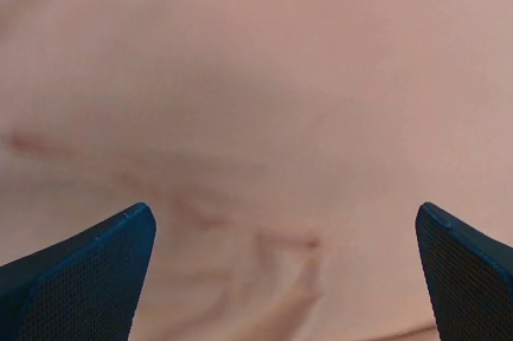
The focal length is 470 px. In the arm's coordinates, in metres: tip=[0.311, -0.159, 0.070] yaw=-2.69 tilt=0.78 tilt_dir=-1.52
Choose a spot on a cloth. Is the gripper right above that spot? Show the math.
Cloth: at (283, 57)
Where the gripper would land: (237, 178)
Gap right in the picture ≈ 0.021 m
Gap up in the picture ≈ 0.053 m
Picture right, in the arm's axes = (cos(yaw), sin(yaw)) = (cos(-2.69), sin(-2.69)) = (-0.900, -0.436)
Picture up, in the arm's axes = (-sin(yaw), cos(yaw)) = (0.436, -0.900)
Move = gap right * picture right + gap up * picture up = 0.021 * (-0.900, -0.436) + 0.053 * (0.436, -0.900) = (0.004, -0.057) m
Goal = tip + move = (0.311, -0.159) + (0.004, -0.057) = (0.315, -0.216) m
Length of the move = sqrt(0.004^2 + (-0.057)^2) = 0.057 m
Lined up (within 0.02 m)? 0.057 >= 0.02, so no
